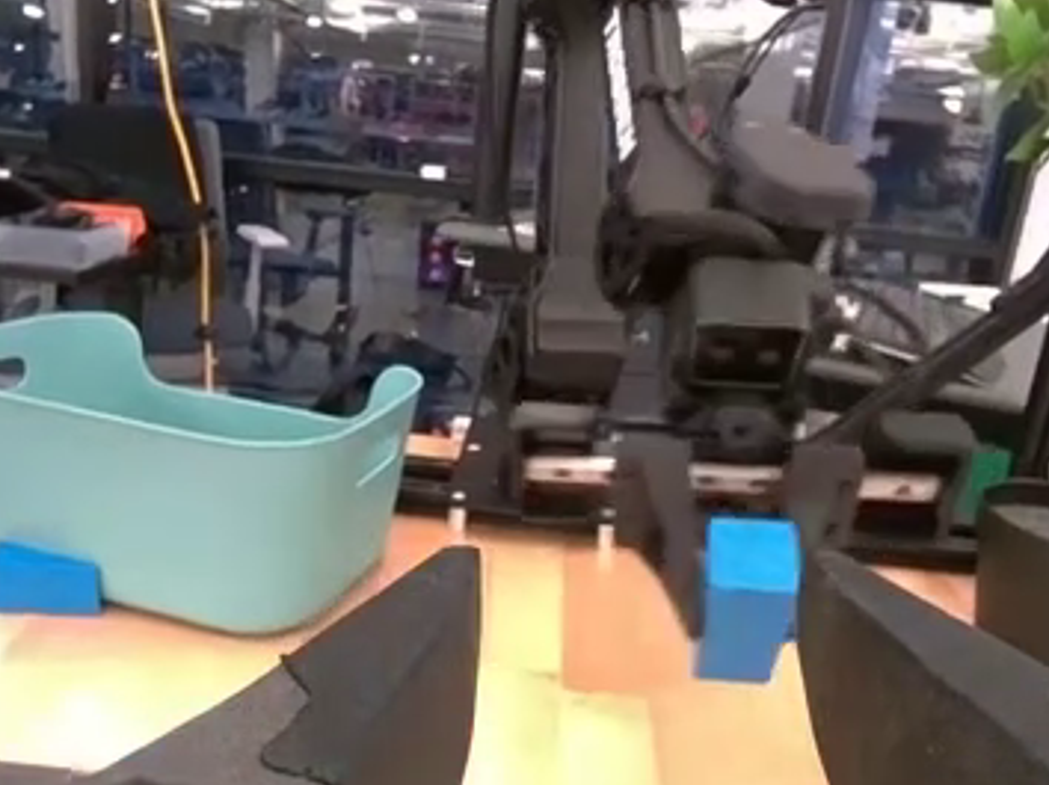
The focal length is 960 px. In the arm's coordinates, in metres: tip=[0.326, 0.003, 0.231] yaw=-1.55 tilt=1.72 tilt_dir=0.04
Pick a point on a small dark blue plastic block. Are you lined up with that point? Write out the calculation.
Small dark blue plastic block: pixel (754, 549)
Where the gripper would land if it went straight down: below the image
Offset right in the image ≈ 0.076 m
Offset up in the image ≈ 0.261 m
Image right, in the arm's axes = (cos(yaw), sin(yaw)) = (cos(-1.55), sin(-1.55)) = (0.021, -1.000)
Image up, in the arm's axes = (-sin(yaw), cos(yaw)) = (1.000, 0.021)
Move = offset right · image right + offset up · image up = 0.076 · (0.021, -1.000) + 0.261 · (1.000, 0.021) = (0.263, -0.071) m
Goal = tip + move = (0.326, 0.003) + (0.263, -0.071) = (0.589, -0.068) m
Length of the move = √(0.263² + (-0.071)²) = 0.272 m
Lined up (within 0.02 m)? 0.272 ≥ 0.02, so no
